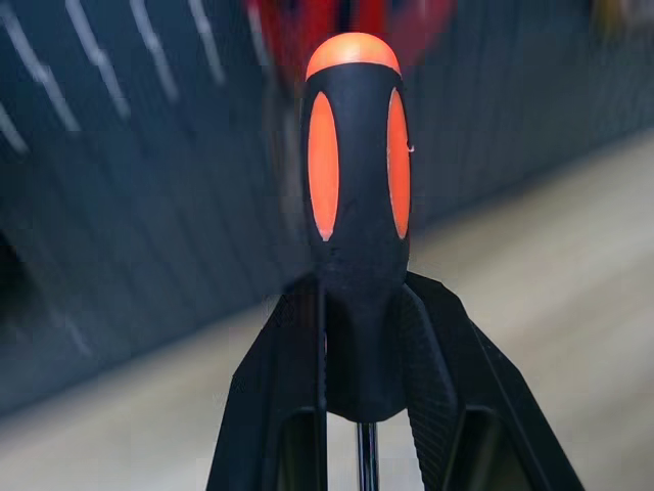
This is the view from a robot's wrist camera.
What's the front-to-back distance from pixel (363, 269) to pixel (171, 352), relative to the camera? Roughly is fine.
Roughly 0.23m
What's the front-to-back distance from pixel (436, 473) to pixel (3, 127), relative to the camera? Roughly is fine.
Roughly 0.11m
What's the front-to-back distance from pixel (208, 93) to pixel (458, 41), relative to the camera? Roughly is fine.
Roughly 0.04m
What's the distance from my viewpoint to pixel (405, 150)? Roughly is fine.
Roughly 0.09m
